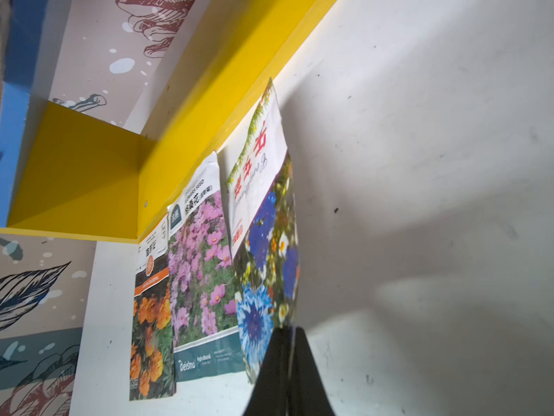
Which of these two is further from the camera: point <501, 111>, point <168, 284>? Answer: Point <168, 284>
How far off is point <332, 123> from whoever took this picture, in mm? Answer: ~144 millimetres
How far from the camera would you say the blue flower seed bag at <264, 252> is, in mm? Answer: ~127 millimetres
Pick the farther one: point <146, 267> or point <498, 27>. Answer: Point <146, 267>
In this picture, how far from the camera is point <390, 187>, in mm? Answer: ~113 millimetres
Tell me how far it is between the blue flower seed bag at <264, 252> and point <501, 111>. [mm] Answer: ~118 millimetres
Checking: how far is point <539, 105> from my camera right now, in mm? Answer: ~81 millimetres
